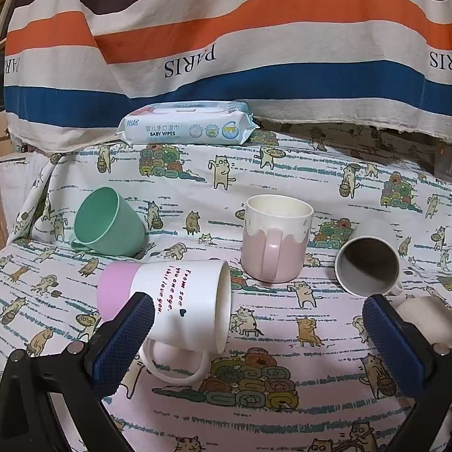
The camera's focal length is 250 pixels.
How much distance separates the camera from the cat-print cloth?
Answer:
157mm from the camera.
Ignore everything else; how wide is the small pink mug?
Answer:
Somewhere near 77mm.
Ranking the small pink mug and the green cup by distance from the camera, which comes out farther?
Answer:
I think the green cup.
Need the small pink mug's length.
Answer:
About 117mm, I think.
